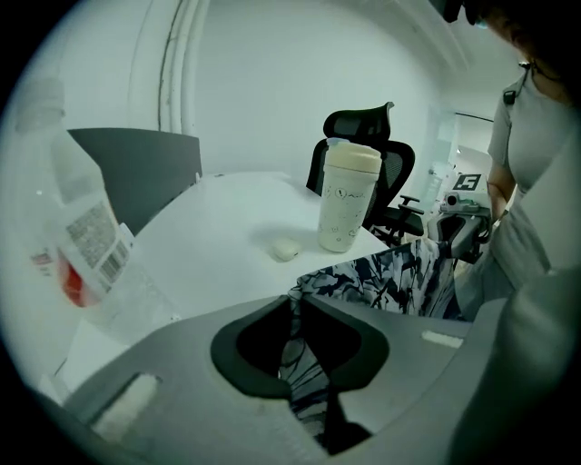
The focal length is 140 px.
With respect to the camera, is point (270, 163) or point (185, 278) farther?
point (270, 163)

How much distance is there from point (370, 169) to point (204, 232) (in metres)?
0.34

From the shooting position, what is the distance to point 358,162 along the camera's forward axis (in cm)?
16.3

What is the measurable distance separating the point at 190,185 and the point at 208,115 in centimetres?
51.4

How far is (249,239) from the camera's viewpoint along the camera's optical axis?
27.1 centimetres

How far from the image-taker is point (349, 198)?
0.635 ft

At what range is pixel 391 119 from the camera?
102.1 cm

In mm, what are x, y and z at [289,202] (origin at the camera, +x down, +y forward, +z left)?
(-92, 461, 12)

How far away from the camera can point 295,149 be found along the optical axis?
1.02 metres

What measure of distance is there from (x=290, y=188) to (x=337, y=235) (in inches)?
17.68

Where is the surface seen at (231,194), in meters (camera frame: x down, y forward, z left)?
(-0.136, 0.497, 0.235)

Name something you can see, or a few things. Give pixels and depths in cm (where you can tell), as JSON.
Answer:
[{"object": "lifted mat", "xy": [399, 278]}, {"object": "dark office chair", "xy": [363, 136], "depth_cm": 42.4}]

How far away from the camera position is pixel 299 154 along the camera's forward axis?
105.1 centimetres

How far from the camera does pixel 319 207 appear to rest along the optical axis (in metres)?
0.45

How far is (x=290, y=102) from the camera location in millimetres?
803

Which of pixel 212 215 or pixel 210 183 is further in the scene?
pixel 210 183

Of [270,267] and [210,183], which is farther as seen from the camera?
[210,183]

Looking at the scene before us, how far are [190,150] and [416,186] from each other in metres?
2.45
